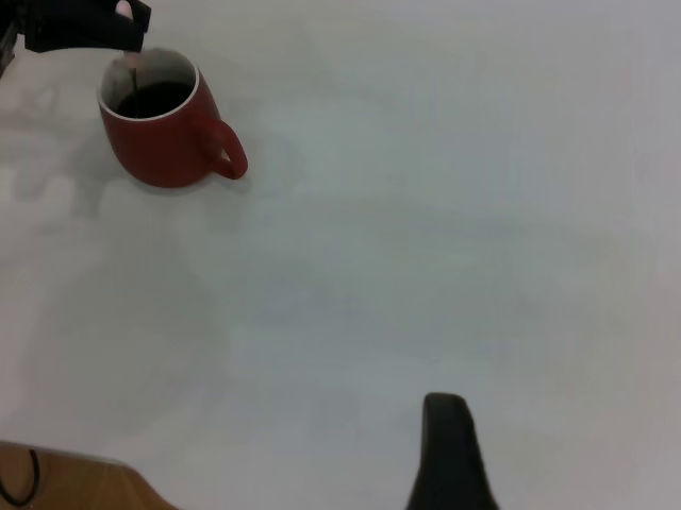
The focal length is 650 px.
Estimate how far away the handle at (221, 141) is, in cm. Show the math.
True size ≈ 5.9 cm
Opposite edges: (212, 118), (236, 179)
Apparent size = √((236 - 212)² + (179 - 118)²) = 66 px
Distance from the camera = focal length × true size / apparent size = 650 × 5.9 / 66 = 58.1 cm
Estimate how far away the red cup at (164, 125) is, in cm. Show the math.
True size ≈ 9.6 cm
Opposite edges: (115, 154), (212, 99)
Apparent size = √((212 - 115)² + (154 - 99)²) = 112 px
Distance from the camera = focal length × true size / apparent size = 650 × 9.6 / 112 = 55.7 cm
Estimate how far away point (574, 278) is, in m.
0.535
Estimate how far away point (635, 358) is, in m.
0.501
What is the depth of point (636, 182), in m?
0.585
